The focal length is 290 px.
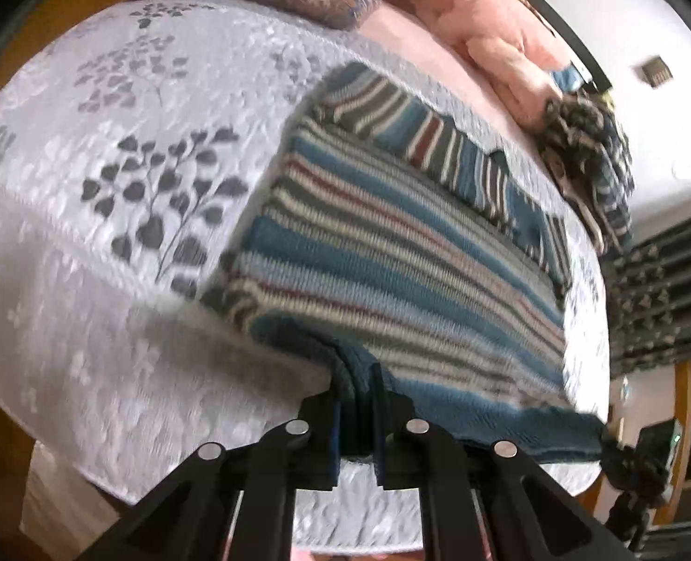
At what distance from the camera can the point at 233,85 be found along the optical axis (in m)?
0.26

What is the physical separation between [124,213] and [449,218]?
34.1 centimetres

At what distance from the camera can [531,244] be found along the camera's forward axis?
0.40m

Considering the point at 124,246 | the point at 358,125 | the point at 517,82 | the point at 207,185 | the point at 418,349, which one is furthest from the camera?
the point at 517,82

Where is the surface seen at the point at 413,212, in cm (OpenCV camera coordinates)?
(7.3, -7.5, 30.0)

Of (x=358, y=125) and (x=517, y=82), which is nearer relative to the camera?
(x=358, y=125)

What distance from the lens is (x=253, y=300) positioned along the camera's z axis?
199 mm

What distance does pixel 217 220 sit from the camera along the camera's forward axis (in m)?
0.21

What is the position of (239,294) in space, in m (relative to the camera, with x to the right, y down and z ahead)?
(-0.076, 0.009, 0.196)

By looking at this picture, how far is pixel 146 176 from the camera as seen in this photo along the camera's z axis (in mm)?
188

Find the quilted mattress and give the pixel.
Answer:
[100,307]

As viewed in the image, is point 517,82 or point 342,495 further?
point 517,82

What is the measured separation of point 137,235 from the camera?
17.4cm

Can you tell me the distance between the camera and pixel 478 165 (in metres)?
0.39

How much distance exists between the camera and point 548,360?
0.35 meters

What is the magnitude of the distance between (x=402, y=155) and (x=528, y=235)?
0.26m

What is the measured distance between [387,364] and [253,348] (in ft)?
0.36

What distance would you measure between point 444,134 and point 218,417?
439 millimetres
